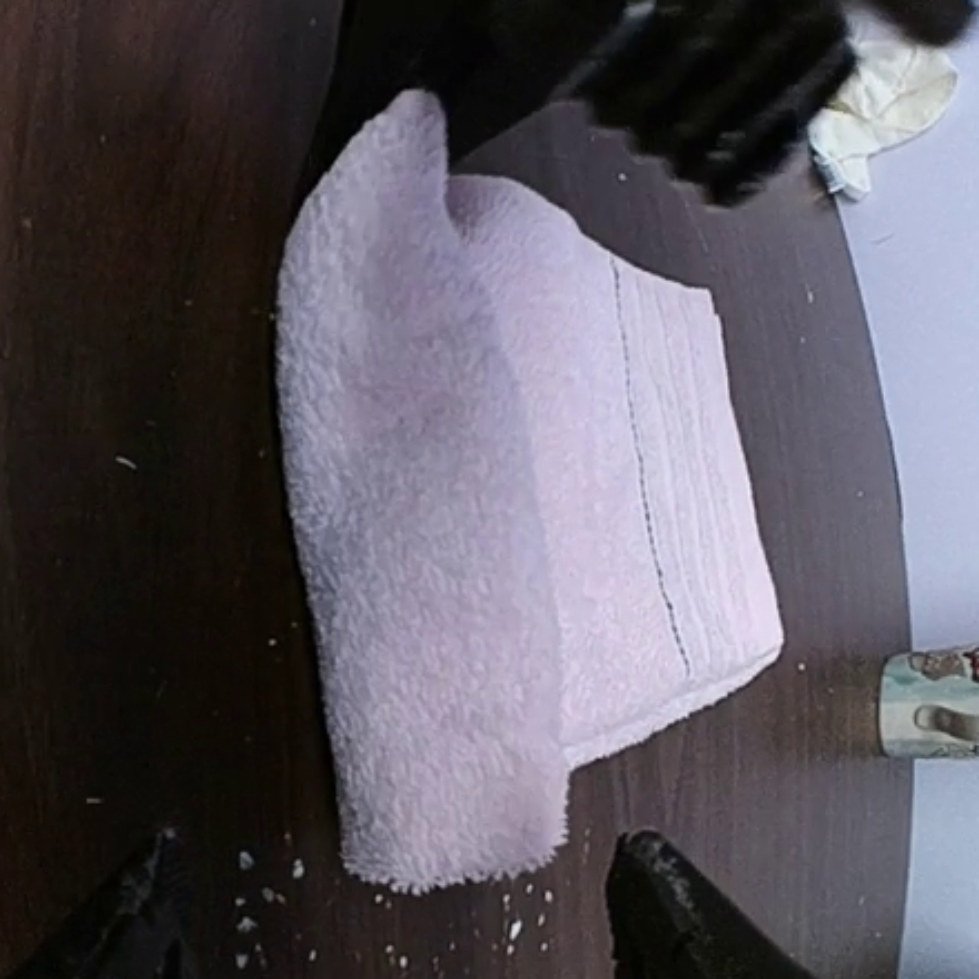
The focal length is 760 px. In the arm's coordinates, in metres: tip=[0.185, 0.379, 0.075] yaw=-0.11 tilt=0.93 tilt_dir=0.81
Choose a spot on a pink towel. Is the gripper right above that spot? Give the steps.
Pink towel: at (521, 492)
Going straight down, the gripper lands at: (212, 813)
Error right in the picture ≈ 0.036 m
Error up in the picture ≈ 0.061 m
Picture right, in the arm's axes = (cos(yaw), sin(yaw)) = (cos(-0.11), sin(-0.11)) = (0.994, -0.110)
Picture up, in the arm's axes = (-sin(yaw), cos(yaw)) = (0.110, 0.994)
Move = error right · picture right + error up · picture up = 0.036 · (0.994, -0.110) + 0.061 · (0.110, 0.994) = (0.042, 0.057) m
New position = tip + move = (0.185, 0.379) + (0.042, 0.057) = (0.227, 0.436) m
Length of the move = √(0.042² + 0.057²) = 0.071 m
Lined up (within 0.02 m)? 0.071 ≥ 0.02, so no
